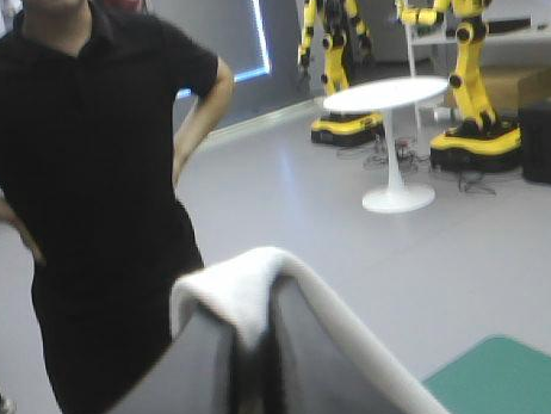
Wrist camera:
The spot at pixel (62, 92) appears at a camera distance of 0.93 m.
Along the optical axis, the spot at pixel (288, 31) is offset behind the spot at pixel (20, 203) by 3.96 m.
Between the spot at pixel (254, 4) and the spot at pixel (76, 298), the one more in the foreground is the spot at pixel (76, 298).
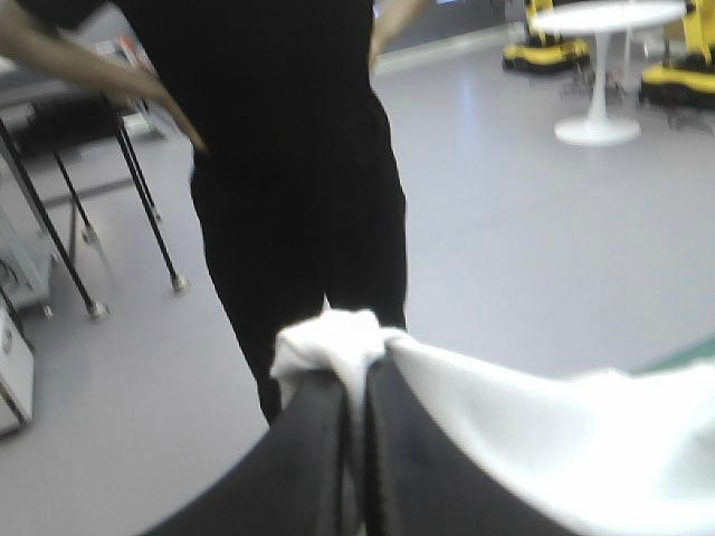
The spot at pixel (99, 232) appears at a camera distance of 3.38 m.
Along the optical axis, the spot at pixel (135, 276) is offset behind the spot at pixel (298, 278) by 1.92 m.
Between the spot at pixel (85, 474) and the spot at pixel (277, 293), the one more in the foreground is the spot at pixel (277, 293).
